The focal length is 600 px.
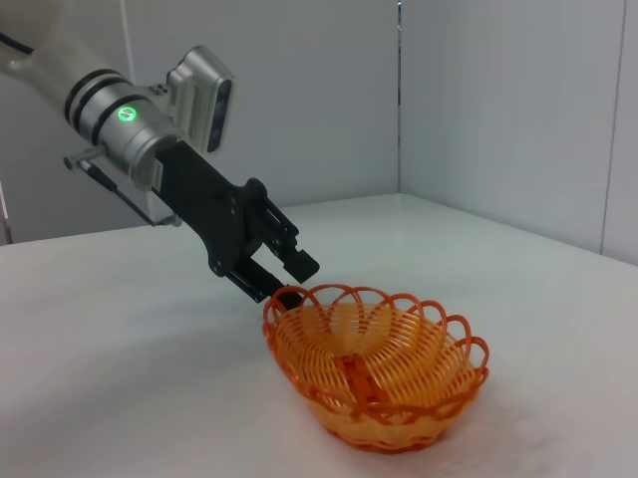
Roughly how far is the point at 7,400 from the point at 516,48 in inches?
23.67

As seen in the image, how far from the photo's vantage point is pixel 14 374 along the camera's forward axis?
41.7cm

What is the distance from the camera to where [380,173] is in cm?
92.6

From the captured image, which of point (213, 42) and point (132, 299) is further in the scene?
point (213, 42)

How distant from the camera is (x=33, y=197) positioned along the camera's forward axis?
1.007m

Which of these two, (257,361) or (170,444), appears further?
(257,361)

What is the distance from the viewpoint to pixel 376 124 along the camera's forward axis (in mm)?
901

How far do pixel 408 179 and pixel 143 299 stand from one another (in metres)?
0.497

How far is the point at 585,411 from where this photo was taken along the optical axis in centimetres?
34.6

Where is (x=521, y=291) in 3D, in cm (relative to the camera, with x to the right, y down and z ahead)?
(17.0, 4.4, 52.6)

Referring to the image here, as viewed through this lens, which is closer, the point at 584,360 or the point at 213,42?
the point at 584,360

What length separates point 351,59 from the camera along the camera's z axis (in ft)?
2.810

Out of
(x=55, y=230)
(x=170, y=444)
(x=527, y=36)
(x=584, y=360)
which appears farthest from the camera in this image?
(x=55, y=230)

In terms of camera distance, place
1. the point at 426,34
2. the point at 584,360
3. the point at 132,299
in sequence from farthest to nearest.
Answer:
the point at 426,34 → the point at 132,299 → the point at 584,360

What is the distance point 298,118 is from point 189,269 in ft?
1.052

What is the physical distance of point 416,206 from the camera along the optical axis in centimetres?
85.6

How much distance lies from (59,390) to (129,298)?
0.529ft

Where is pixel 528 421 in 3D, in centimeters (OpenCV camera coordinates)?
(11.3, 10.1, 33.9)

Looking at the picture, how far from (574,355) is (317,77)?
0.559 meters

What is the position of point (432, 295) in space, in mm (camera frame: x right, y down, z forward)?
(93, 48, 527)

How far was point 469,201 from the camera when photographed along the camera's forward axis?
31.53 inches

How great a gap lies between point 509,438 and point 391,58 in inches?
26.31

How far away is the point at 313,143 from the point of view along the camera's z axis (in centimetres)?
86.9
